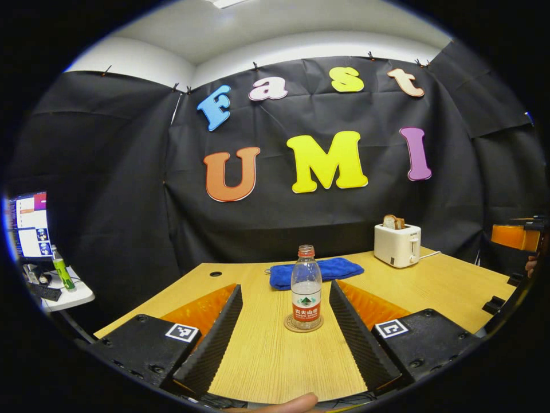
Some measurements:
Estimate the camera's range to the round coaster near <303, 327>. In cm, please. 29.0
Could you estimate how far the folded blue cloth near <337, 268> is from the camera? In cm, please. 55.8
What distance separates the white toaster near <396, 244> from the camera? In cm, please. 51.0
Pick the nearer of point <328, 102> and point <302, 297>. point <302, 297>
Is point <162, 309> nearer to the camera than point <224, 218>, or the other way round? point <162, 309>
What is the depth value of point <336, 267>? In cm, please. 57.1
I'd like the distance from the camera to point <346, 234>. In cm, please. 73.1
